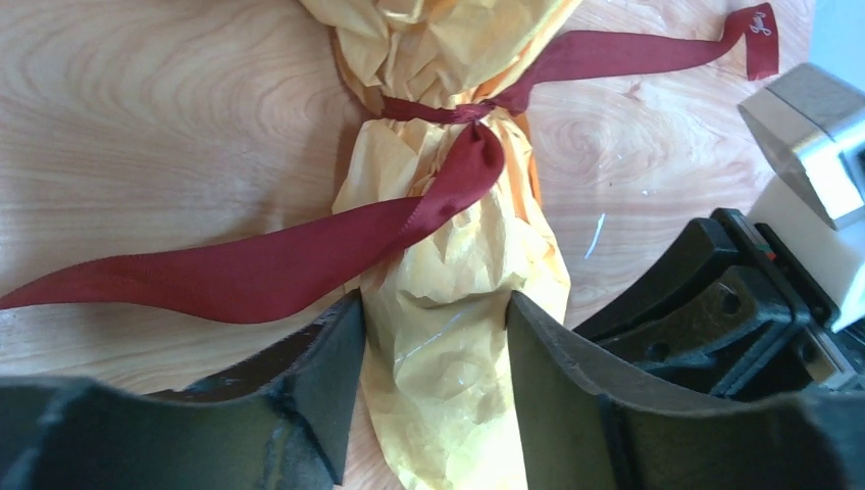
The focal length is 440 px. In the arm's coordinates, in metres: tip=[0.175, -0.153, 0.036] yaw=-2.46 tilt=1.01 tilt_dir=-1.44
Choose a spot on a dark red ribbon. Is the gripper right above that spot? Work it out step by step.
Dark red ribbon: at (250, 280)
Spot straight below the gripper: (436, 300)
Error right in the image ≈ -0.057 m
Error up in the image ≈ 0.011 m
Image right, in the arm's axes = (cos(yaw), sin(yaw)) = (cos(-2.46), sin(-2.46)) = (-0.777, -0.630)
Image up, in the arm's axes = (-sin(yaw), cos(yaw)) = (0.630, -0.777)
Move = error right · image right + error up · image up = -0.057 · (-0.777, -0.630) + 0.011 · (0.630, -0.777) = (0.051, 0.027) m
New position = tip + move = (0.175, -0.153) + (0.051, 0.027) = (0.226, -0.126) m
Length of the move = √(0.051² + 0.027²) = 0.058 m
Lined up (within 0.02 m)? 0.058 ≥ 0.02, so no
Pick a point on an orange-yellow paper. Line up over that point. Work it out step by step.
Orange-yellow paper: at (437, 53)
Spot straight below the gripper: (436, 300)
Error right in the image ≈ -0.011 m
Error up in the image ≈ 0.075 m
Image right, in the arm's axes = (cos(yaw), sin(yaw)) = (cos(-2.46), sin(-2.46)) = (-0.777, -0.630)
Image up, in the arm's axes = (-sin(yaw), cos(yaw)) = (0.630, -0.777)
Move = error right · image right + error up · image up = -0.011 · (-0.777, -0.630) + 0.075 · (0.630, -0.777) = (0.056, -0.051) m
New position = tip + move = (0.175, -0.153) + (0.056, -0.051) = (0.231, -0.204) m
Length of the move = √(0.056² + (-0.051)²) = 0.076 m
Already lined up (within 0.02 m)? 0.076 ≥ 0.02, so no
